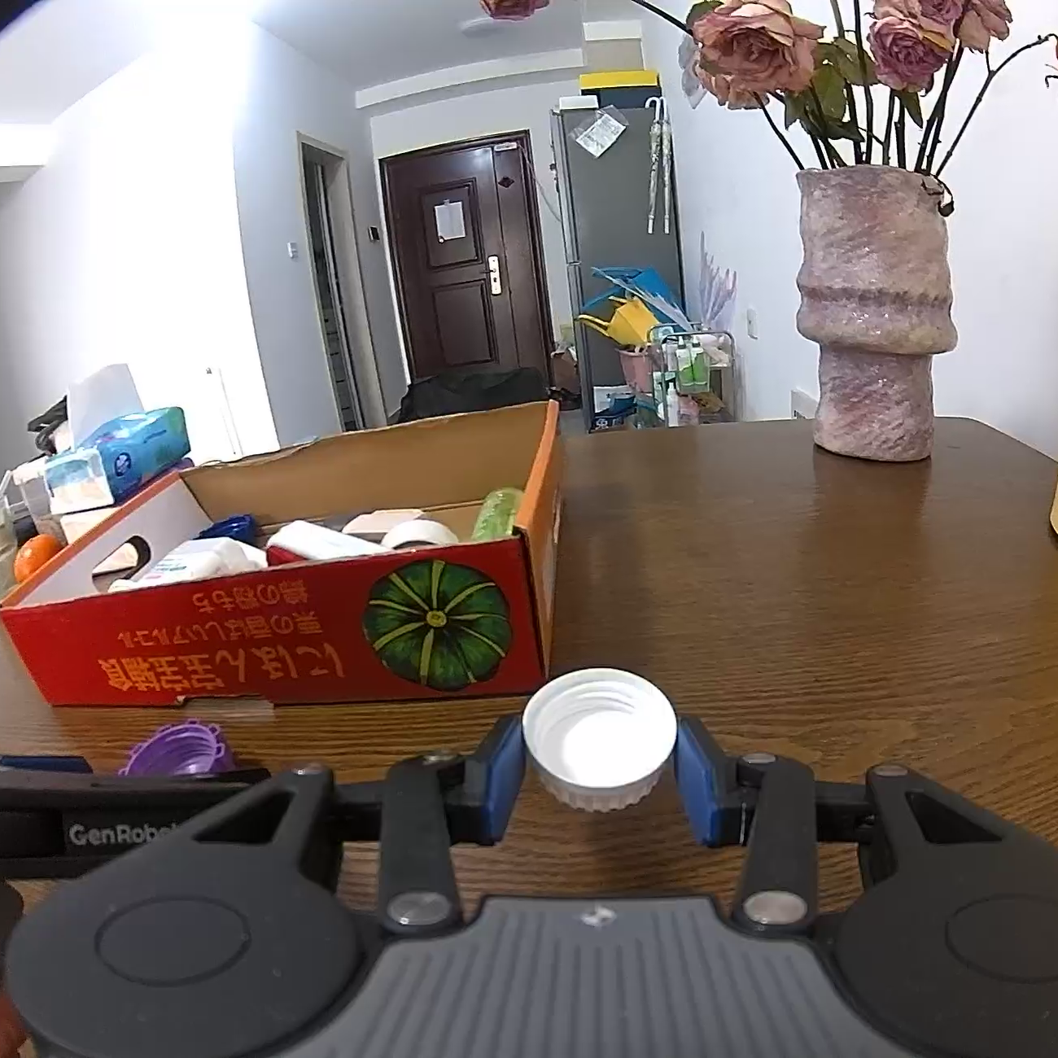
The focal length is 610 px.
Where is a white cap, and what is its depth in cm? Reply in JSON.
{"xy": [600, 729], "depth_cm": 14.7}
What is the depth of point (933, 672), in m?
0.227
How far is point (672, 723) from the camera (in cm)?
14.1
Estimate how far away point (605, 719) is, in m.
0.149
